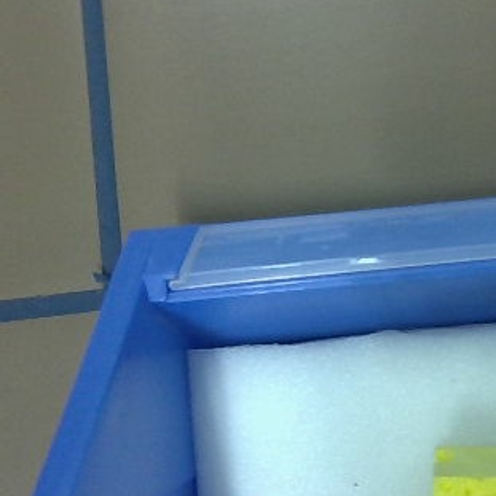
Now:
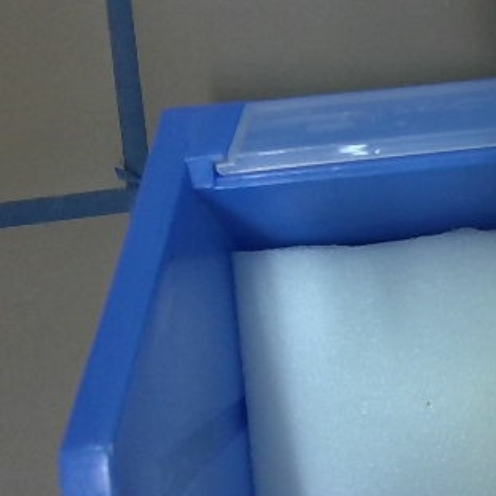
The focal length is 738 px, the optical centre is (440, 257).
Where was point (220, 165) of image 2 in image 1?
[173, 282]
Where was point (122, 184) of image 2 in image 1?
[99, 286]
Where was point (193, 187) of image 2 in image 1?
[149, 300]
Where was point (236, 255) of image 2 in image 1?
[191, 353]
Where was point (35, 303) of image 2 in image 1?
[19, 390]
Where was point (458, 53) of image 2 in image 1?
[393, 174]
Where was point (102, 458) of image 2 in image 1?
out of view
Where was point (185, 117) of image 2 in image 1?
[148, 238]
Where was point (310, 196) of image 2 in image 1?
[251, 307]
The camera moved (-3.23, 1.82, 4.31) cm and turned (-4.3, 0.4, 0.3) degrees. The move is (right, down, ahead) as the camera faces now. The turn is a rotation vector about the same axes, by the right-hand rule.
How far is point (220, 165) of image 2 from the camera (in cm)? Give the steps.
Same point in image 1: (173, 282)
Lens distortion: small
Without the rotation = (173, 282) rotated by (4.3, -0.4, -0.3) degrees = (167, 228)
Disparity in y = 228 - 165 = 63 px
Pixels from centre = 228 - 257 = -29 px
Depth = (focal length * move down - pixels from centre * move ahead) / disparity = (738 * 1.82 - (-29) * 4.31) / 63 = (1343.16 - (-124.99)) / 63 = 1468.15 / 63 = 23.3 cm
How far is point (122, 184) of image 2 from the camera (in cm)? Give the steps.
Same point in image 1: (99, 286)
Lens distortion: small
Without the rotation = (99, 286) rotated by (4.3, -0.4, -0.3) degrees = (93, 232)
Disparity in y = 232 - 184 = 48 px
Pixels from centre = 232 - 257 = -25 px
Depth = (focal length * move down - pixels from centre * move ahead) / disparity = (738 * 1.82 - (-25) * 4.31) / 48 = (1343.16 - (-107.75)) / 48 = 1450.91 / 48 = 30.2 cm
